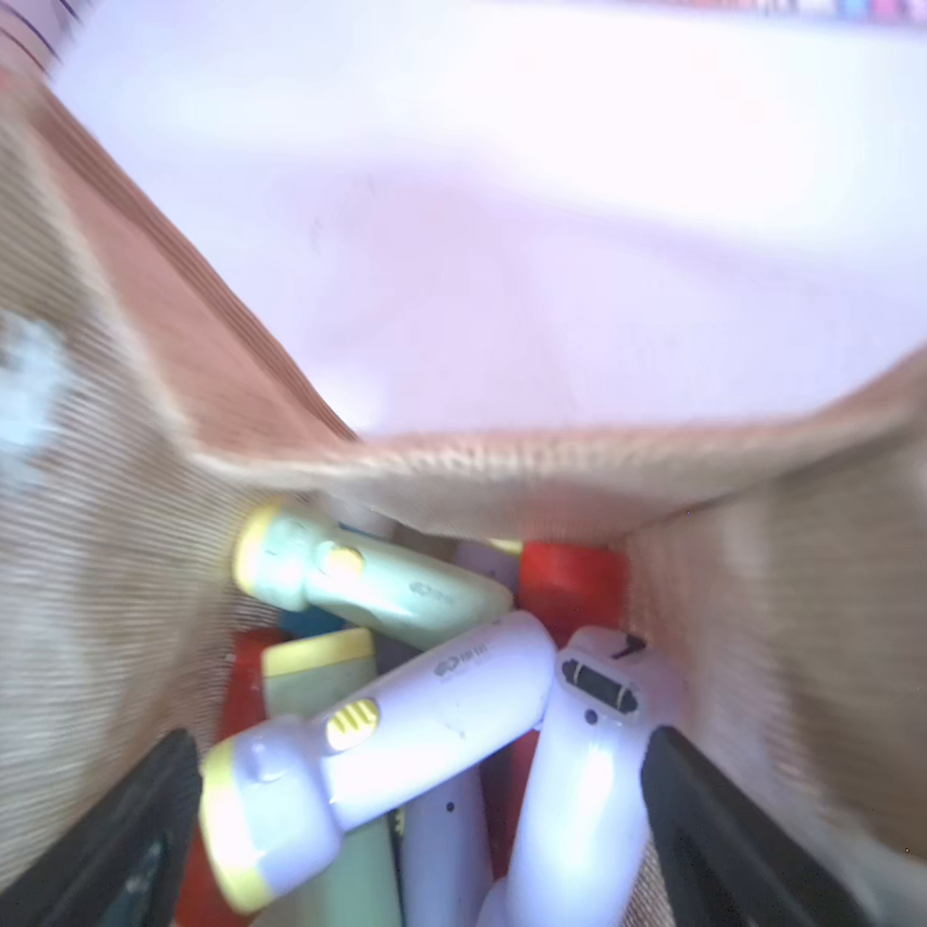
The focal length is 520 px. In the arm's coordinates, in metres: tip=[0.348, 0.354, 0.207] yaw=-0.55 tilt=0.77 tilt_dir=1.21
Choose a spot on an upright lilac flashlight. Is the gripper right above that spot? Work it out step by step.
Upright lilac flashlight: at (585, 771)
Spot straight below the gripper: (473, 699)
Error right in the picture ≈ 0.034 m
Error up in the picture ≈ -0.015 m
Picture right, in the arm's axes = (cos(yaw), sin(yaw)) = (cos(-0.55), sin(-0.55)) = (0.853, -0.523)
Picture up, in the arm's axes = (-sin(yaw), cos(yaw)) = (0.523, 0.853)
Move = error right × picture right + error up × picture up = 0.034 × (0.853, -0.523) + (-0.015) × (0.523, 0.853) = (0.021, -0.031) m
Goal = tip + move = (0.348, 0.354) + (0.021, -0.031) = (0.369, 0.323) m
Distance to move = √(0.021² + (-0.031)²) = 0.037 m
Lined up (within 0.02 m)? 0.037 ≥ 0.02, so no
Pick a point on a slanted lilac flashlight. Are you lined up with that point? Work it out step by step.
Slanted lilac flashlight: at (426, 723)
Spot straight below the gripper: (473, 699)
Error right in the picture ≈ -0.016 m
Error up in the picture ≈ -0.007 m
Picture right, in the arm's axes = (cos(yaw), sin(yaw)) = (cos(-0.55), sin(-0.55)) = (0.853, -0.523)
Picture up, in the arm's axes = (-sin(yaw), cos(yaw)) = (0.523, 0.853)
Move = error right × picture right + error up × picture up = -0.016 × (0.853, -0.523) + (-0.007) × (0.523, 0.853) = (-0.017, 0.002) m
Goal = tip + move = (0.348, 0.354) + (-0.017, 0.002) = (0.331, 0.356) m
Distance to move = √((-0.017)² + 0.002²) = 0.017 m
Lined up (within 0.02 m)? 0.017 < 0.02, so yes
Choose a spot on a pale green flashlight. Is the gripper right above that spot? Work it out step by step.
Pale green flashlight: at (385, 585)
Spot straight below the gripper: (473, 699)
Error right in the picture ≈ -0.039 m
Error up in the picture ≈ 0.037 m
Picture right, in the arm's axes = (cos(yaw), sin(yaw)) = (cos(-0.55), sin(-0.55)) = (0.853, -0.523)
Picture up, in the arm's axes = (-sin(yaw), cos(yaw)) = (0.523, 0.853)
Move = error right × picture right + error up × picture up = -0.039 × (0.853, -0.523) + 0.037 × (0.523, 0.853) = (-0.014, 0.052) m
Goal = tip + move = (0.348, 0.354) + (-0.014, 0.052) = (0.334, 0.406) m
Distance to move = √((-0.014)² + 0.052²) = 0.054 m
Lined up (within 0.02 m)? 0.054 ≥ 0.02, so no
